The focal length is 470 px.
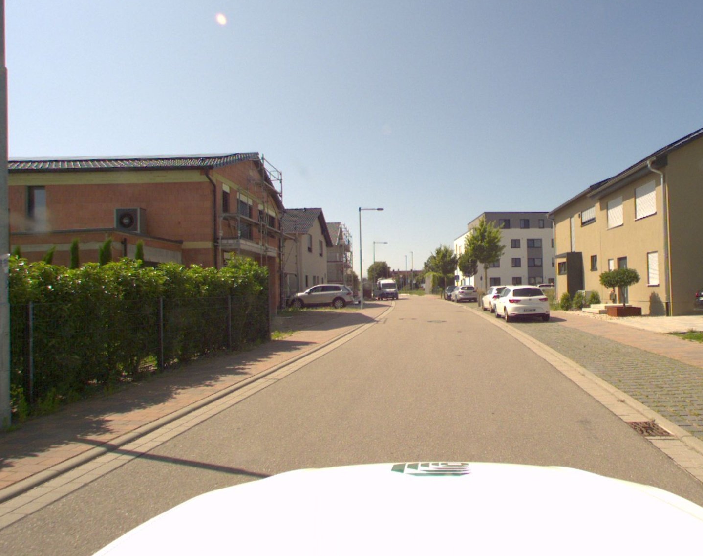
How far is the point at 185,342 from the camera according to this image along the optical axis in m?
9.63

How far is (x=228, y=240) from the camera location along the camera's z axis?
1949 cm

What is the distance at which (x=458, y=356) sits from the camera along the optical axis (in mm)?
9991

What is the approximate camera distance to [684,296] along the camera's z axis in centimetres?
1622

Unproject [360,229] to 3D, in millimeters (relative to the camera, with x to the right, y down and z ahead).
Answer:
(759, -3059, 30702)

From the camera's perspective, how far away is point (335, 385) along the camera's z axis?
7.41 meters

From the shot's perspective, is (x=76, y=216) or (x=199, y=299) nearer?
(x=199, y=299)

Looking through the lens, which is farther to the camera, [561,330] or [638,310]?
[638,310]

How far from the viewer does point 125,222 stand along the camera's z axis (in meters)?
18.7

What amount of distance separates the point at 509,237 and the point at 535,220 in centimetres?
494

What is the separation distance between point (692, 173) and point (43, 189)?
81.1 ft

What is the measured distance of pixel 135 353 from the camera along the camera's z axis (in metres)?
8.17

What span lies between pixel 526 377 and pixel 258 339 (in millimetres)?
7228

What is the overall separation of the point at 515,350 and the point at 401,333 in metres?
4.85

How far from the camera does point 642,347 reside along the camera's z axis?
31.8 ft

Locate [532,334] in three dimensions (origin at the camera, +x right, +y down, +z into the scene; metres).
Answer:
(5.49, 1.68, 13.57)

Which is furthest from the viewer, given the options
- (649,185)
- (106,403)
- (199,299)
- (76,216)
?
(76,216)

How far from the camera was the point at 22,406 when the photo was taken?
590 cm

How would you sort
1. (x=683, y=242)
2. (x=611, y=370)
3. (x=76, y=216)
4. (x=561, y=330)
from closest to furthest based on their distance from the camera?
(x=611, y=370) < (x=561, y=330) < (x=683, y=242) < (x=76, y=216)

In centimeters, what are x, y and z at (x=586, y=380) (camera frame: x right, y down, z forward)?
(382, 163, 715)

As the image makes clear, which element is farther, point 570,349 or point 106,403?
point 570,349

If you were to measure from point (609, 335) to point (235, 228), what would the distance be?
623 inches

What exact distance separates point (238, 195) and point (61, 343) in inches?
638
